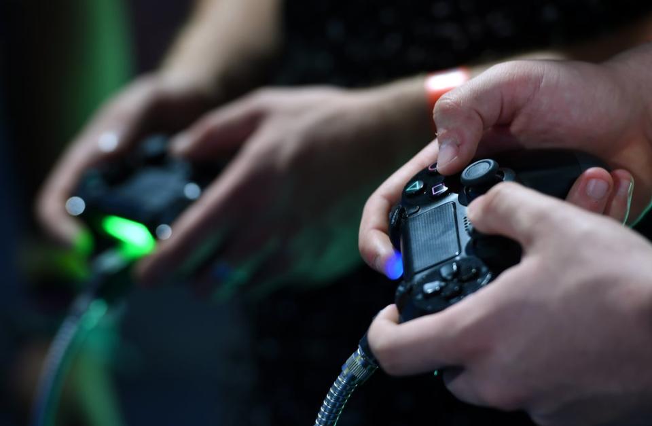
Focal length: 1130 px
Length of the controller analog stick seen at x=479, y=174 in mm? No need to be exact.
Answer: Physically, the controller analog stick seen at x=479, y=174 is about 21 mm in length.
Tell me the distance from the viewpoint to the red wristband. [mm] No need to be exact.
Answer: The depth of the red wristband is 748 mm.
